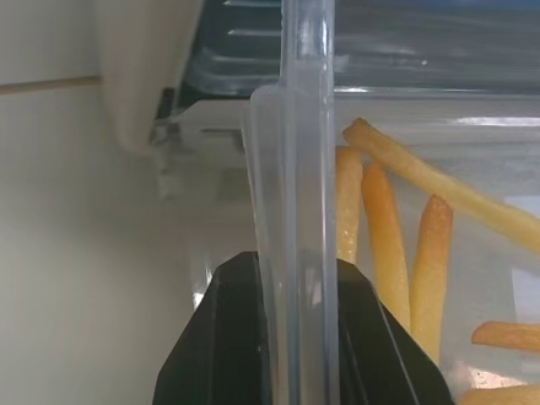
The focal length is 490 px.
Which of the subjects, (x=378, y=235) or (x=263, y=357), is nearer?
(x=263, y=357)

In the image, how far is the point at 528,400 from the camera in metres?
0.122

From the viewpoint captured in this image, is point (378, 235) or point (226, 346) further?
point (378, 235)

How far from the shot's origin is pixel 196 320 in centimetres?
7.0

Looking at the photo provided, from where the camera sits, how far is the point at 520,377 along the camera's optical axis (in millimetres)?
129

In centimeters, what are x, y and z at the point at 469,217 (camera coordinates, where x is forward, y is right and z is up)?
(14.3, 5.8, -0.5)

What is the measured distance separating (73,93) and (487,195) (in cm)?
15.3

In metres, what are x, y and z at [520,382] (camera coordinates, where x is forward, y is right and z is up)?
(0.129, 0.067, -0.048)

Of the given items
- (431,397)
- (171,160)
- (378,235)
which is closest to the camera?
(431,397)

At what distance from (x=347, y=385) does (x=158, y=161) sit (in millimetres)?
135

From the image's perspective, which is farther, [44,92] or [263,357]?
[44,92]

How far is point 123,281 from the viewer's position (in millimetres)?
167

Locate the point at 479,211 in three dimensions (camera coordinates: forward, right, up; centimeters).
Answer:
(14.1, 6.0, -0.3)

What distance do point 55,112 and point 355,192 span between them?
12.3 cm

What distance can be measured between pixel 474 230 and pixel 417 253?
0.025 metres

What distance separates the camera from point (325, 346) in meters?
0.069

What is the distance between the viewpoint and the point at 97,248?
16.9 centimetres

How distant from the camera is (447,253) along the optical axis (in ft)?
0.423

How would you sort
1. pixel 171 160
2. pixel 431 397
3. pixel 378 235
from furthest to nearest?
pixel 171 160 > pixel 378 235 > pixel 431 397

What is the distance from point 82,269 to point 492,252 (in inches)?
5.22

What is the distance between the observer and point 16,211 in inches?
6.56

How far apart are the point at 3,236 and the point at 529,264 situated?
6.67 inches

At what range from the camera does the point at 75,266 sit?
0.541 ft
